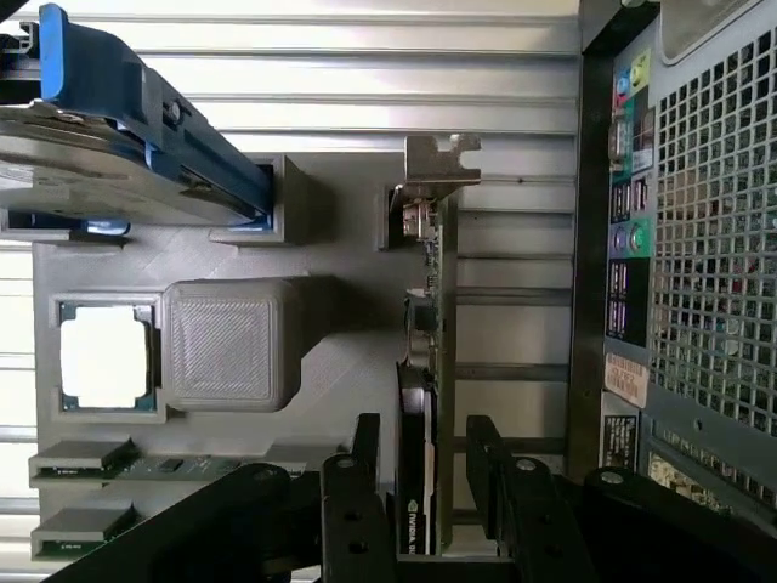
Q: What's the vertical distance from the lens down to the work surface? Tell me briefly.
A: The camera is at 24.5 centimetres.
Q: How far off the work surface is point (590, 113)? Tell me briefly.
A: It's 2.1 centimetres up.
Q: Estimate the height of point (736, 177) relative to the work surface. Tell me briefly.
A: It's 10.5 centimetres up.
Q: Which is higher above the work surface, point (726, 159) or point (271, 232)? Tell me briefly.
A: It's point (726, 159).
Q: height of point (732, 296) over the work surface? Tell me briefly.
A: Its height is 10.6 centimetres.
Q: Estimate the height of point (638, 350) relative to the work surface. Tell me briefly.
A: It's 5.1 centimetres up.
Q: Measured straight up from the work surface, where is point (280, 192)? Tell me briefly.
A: Its height is 4.2 centimetres.
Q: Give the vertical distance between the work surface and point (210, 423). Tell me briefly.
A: Its height is 0.0 centimetres.
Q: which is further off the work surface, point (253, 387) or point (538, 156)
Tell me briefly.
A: Point (253, 387) is higher.
